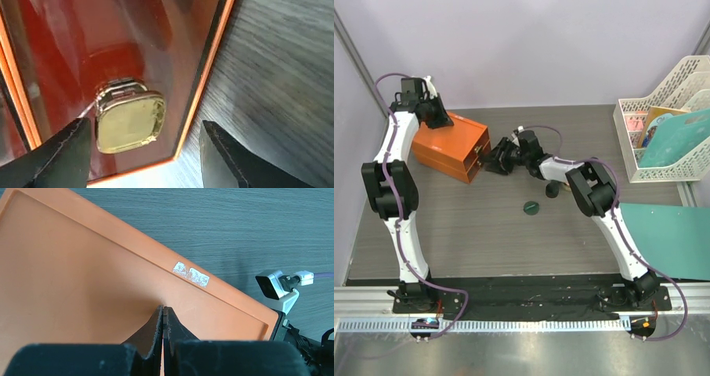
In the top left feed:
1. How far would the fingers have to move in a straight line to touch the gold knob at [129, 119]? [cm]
1.0 centimeters
